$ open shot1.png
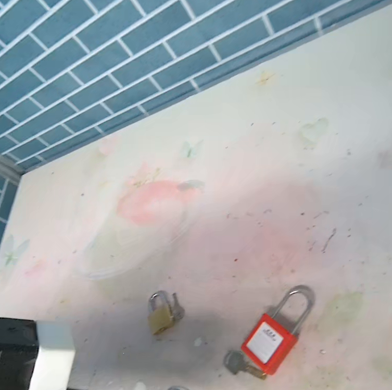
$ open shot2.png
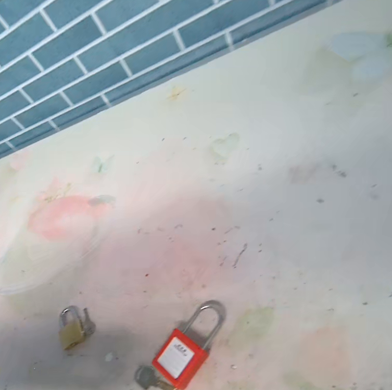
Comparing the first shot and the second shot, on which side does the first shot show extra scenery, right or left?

left

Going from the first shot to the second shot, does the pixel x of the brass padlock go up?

no

